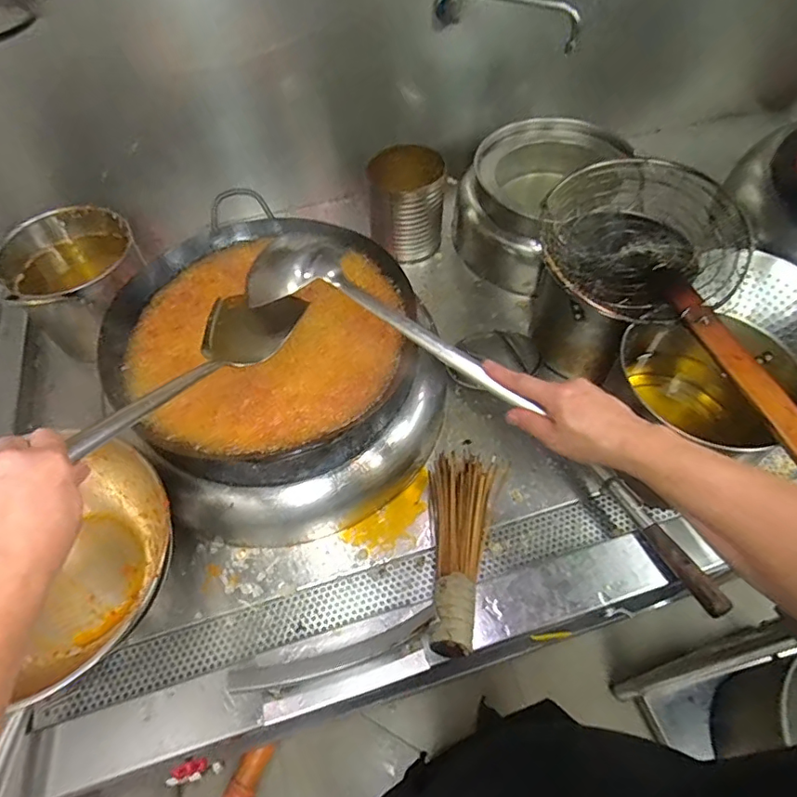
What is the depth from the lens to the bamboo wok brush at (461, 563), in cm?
72.8
